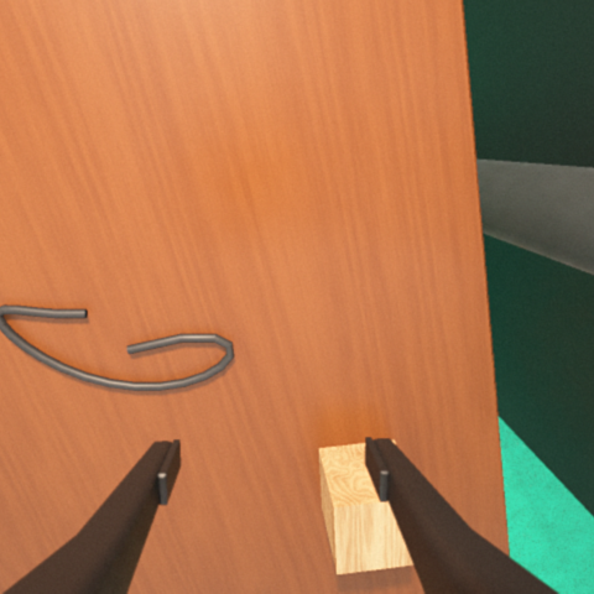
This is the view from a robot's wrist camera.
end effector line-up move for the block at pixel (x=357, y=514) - 5.4 cm right, 12.1 cm down.
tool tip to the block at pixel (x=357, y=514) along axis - 14.5 cm.
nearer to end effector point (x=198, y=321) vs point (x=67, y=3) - Point (x=198, y=321).
